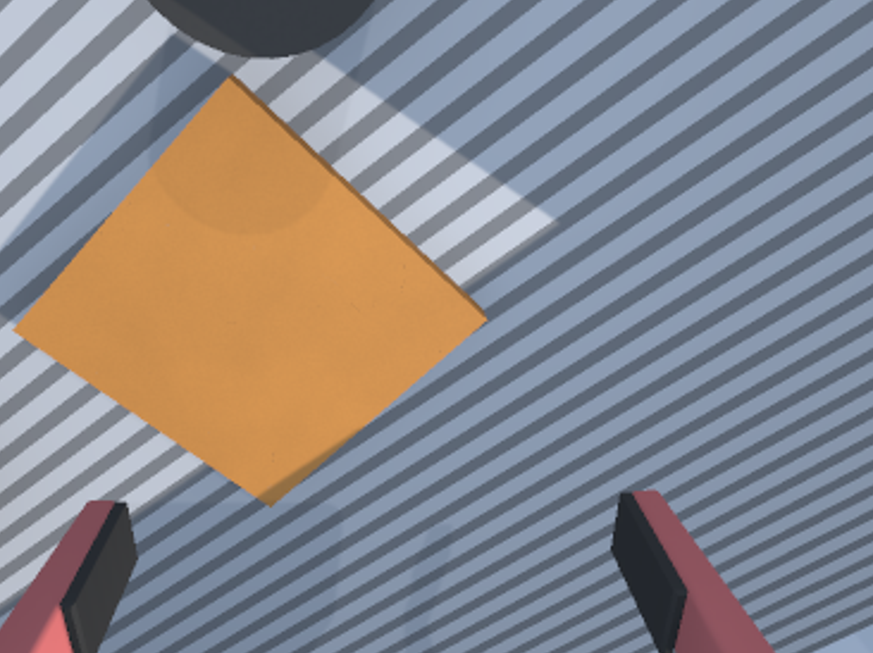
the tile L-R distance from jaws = Left: 2.6 cm
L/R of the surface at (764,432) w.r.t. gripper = Right
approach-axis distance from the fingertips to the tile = 5.8 cm
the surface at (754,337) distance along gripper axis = 6.6 cm
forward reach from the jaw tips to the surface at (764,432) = 6.8 cm
